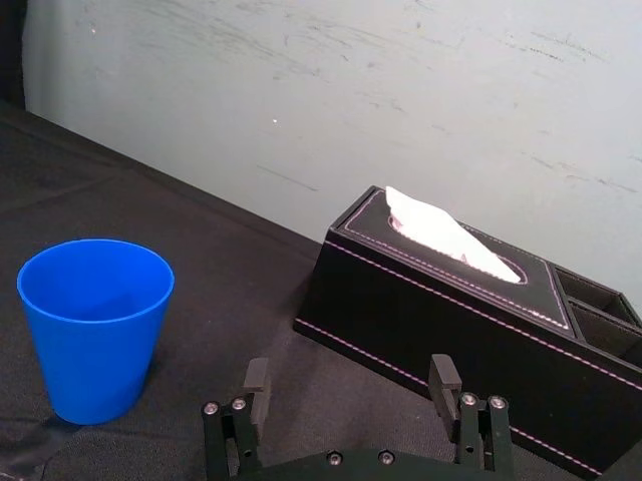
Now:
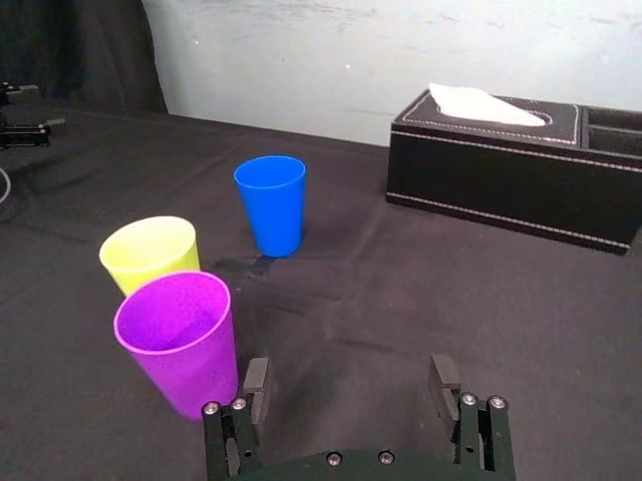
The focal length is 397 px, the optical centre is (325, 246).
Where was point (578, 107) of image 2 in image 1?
[546, 263]
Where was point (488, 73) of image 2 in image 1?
[424, 177]
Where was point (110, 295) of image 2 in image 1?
out of view
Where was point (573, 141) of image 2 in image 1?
[565, 325]
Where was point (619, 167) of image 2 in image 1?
[620, 379]
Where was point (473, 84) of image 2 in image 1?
[407, 183]
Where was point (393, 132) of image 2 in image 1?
[328, 243]
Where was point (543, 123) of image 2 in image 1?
[518, 281]
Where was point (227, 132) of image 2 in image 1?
[90, 157]
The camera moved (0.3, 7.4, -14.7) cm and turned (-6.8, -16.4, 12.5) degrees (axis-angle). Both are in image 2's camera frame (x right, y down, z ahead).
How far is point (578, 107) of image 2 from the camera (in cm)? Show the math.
In image 1: (546, 263)
Lens distortion: small
Corrected for the turn = (546, 263) rotated by (6.8, 16.4, -12.5) degrees = (724, 139)
Parallax in x = 724 - 578 = 146 px
Pixels from centre = 724 - 325 = 399 px
Depth = (focal length * move right - pixels from centre * move ahead) / parallax = (397 * 0.3 - 399 * (-14.7)) / 146 = (119.1 - (-5865.3)) / 146 = 5984.4 / 146 = 41.0 cm
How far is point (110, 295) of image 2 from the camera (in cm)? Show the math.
In image 1: out of view, so can't triangulate
Depth by eye ~ 35.1 cm
